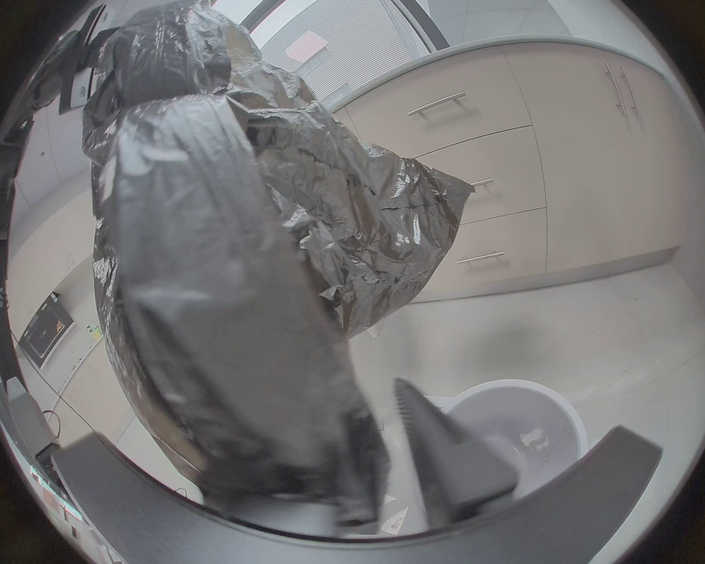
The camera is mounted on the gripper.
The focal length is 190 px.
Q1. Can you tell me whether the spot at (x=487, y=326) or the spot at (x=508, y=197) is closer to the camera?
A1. spot at (x=508, y=197)

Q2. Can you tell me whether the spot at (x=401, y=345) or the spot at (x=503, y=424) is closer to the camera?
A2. spot at (x=503, y=424)

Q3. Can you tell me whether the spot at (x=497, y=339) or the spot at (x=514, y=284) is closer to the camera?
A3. spot at (x=497, y=339)

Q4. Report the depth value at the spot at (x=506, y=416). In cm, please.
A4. 23.4

